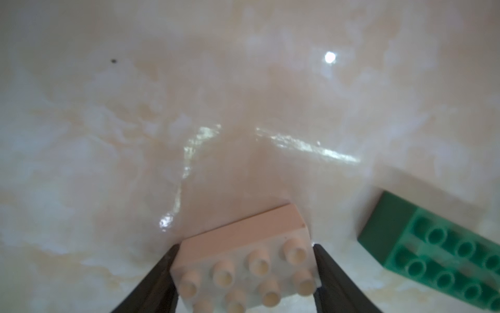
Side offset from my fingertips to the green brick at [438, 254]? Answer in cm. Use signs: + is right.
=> 8.8
